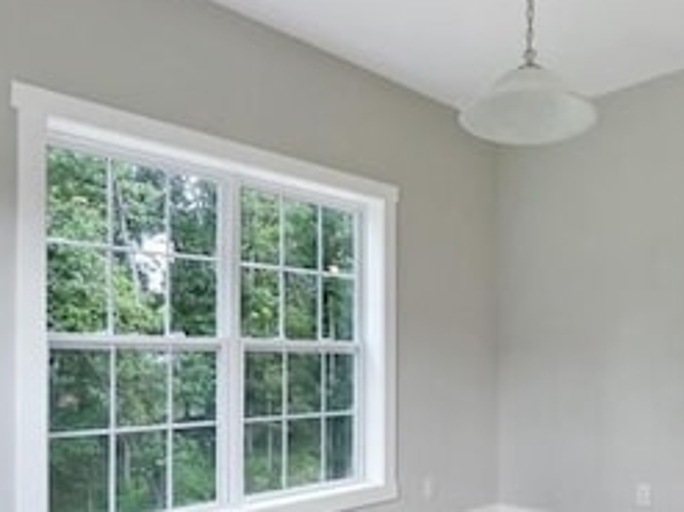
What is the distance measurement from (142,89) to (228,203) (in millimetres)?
585

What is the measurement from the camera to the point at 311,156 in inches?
141

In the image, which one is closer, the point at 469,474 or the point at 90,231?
the point at 90,231

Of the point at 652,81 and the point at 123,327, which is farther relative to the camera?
the point at 652,81

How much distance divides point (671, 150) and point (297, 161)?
204 centimetres

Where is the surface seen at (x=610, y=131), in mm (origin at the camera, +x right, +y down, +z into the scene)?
(1608, -710, 4027)

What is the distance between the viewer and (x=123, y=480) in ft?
9.15

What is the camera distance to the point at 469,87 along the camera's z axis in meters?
4.10

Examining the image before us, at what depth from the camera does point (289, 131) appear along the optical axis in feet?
11.5

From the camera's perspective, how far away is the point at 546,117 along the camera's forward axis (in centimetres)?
209

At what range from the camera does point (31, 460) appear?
97.6 inches

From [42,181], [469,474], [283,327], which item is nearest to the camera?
[42,181]

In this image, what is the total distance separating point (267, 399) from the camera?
10.9 feet

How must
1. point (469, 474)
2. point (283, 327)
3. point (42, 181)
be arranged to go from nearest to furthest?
point (42, 181), point (283, 327), point (469, 474)

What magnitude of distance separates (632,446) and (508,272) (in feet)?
4.53

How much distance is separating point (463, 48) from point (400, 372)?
5.75ft

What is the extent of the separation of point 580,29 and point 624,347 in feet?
5.69

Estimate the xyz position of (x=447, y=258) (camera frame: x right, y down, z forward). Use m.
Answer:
(0.67, 0.04, 4.21)

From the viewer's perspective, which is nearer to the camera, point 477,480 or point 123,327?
point 123,327

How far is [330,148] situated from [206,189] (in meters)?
0.76

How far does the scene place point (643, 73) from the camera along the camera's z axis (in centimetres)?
381

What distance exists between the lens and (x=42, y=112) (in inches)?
106

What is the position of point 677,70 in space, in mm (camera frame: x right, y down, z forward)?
(1853, -990, 3741)
